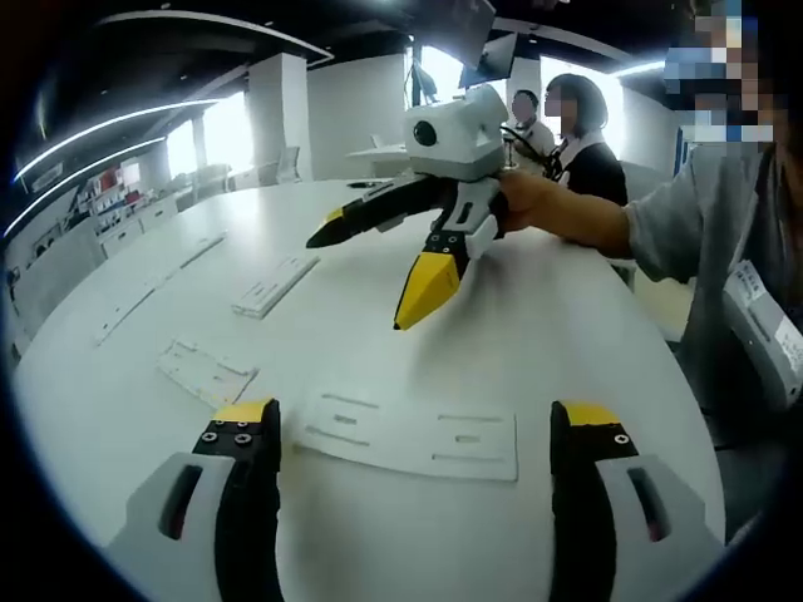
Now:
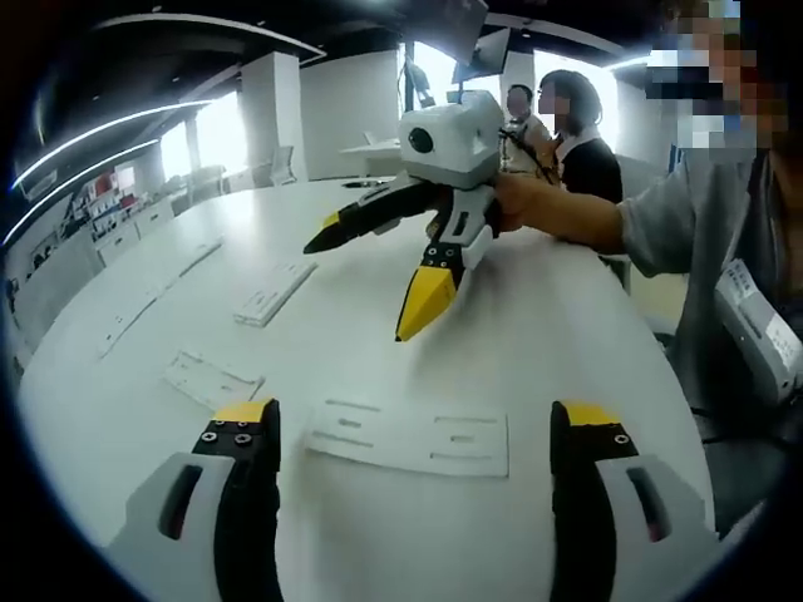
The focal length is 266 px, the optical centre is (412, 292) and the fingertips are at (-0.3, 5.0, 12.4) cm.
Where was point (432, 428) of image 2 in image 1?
[435, 427]
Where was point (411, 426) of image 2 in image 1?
[411, 424]
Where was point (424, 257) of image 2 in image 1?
[426, 244]
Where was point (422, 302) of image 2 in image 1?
[423, 288]
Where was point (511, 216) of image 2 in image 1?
[517, 213]
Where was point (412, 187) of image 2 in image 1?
[416, 183]
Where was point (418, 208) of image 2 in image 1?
[422, 206]
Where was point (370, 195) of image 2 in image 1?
[374, 191]
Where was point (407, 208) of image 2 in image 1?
[411, 205]
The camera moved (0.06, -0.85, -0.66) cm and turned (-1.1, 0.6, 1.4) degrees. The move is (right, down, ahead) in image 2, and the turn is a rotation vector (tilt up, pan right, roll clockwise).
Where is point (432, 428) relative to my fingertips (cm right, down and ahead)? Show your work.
Same point in image 1: (435, 427)
Lens distortion: small
Corrected for the turn = (435, 427) rotated by (1.1, -0.6, -1.4) degrees = (435, 420)
Shift in y = 420 - 428 = -8 px, too small to triangulate
Depth ≈ 13.1 cm
Right of the camera ≈ 1.1 cm
Down from the camera ≈ 7.4 cm
From the fingertips = (right, down, depth) - fingertips = (1.1, 7.4, 13.1) - (-0.3, 5.0, 12.4) = (1.4, 2.4, 0.7) cm
Between the fingers? no
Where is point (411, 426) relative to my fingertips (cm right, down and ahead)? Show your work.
Same point in image 1: (411, 424)
Lens distortion: small
Corrected for the turn = (411, 424) rotated by (1.1, -0.6, -1.4) degrees = (411, 418)
Shift in y = 418 - 426 = -8 px, too small to triangulate
Depth ≈ 13.3 cm
Right of the camera ≈ -0.1 cm
Down from the camera ≈ 7.4 cm
From the fingertips = (right, down, depth) - fingertips = (-0.1, 7.4, 13.3) - (-0.3, 5.0, 12.4) = (0.2, 2.4, 0.9) cm
Between the fingers? no
